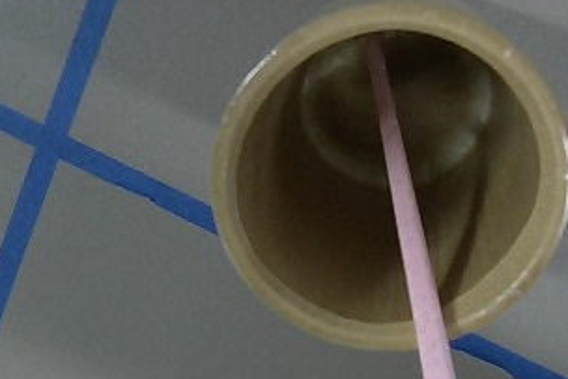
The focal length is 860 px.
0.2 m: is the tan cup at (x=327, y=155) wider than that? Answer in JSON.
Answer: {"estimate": false}
